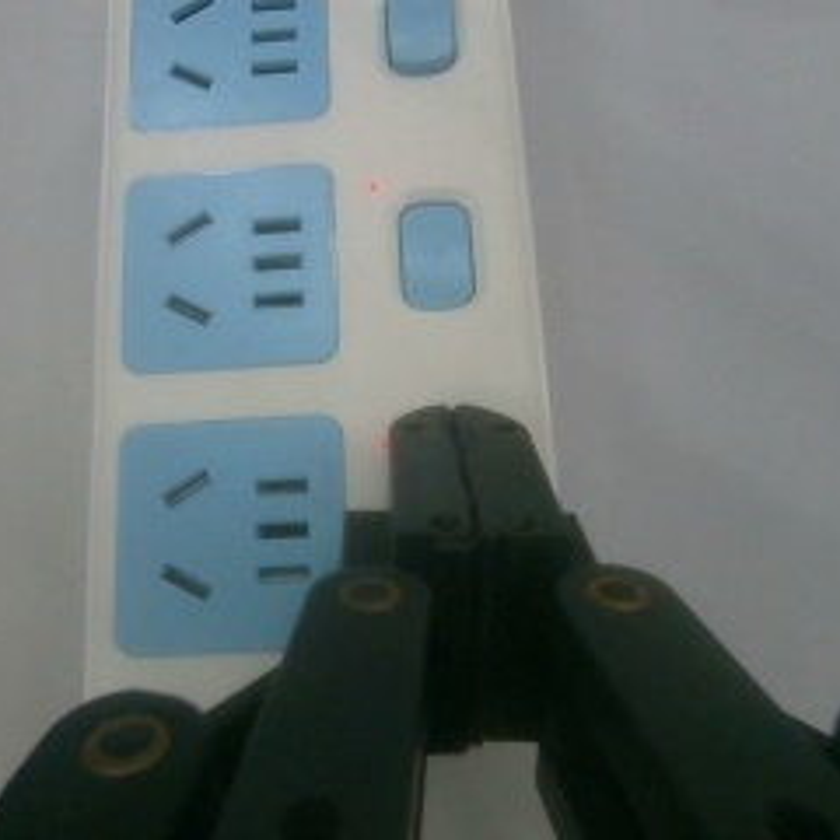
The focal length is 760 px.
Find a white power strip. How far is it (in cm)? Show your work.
Position in the image: (316, 145)
Edge pixels: (98, 346), (539, 358)
Span in the image = sqrt((539 - 98)^2 + (358 - 346)^2) = 441 px
Real span: about 6.9 cm
Distance from the camera = focal length * real span / span in the image = 760 * 6.9 / 441 = 11.9 cm
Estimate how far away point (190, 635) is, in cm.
10.9
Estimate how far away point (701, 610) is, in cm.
13.6
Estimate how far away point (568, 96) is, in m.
0.16
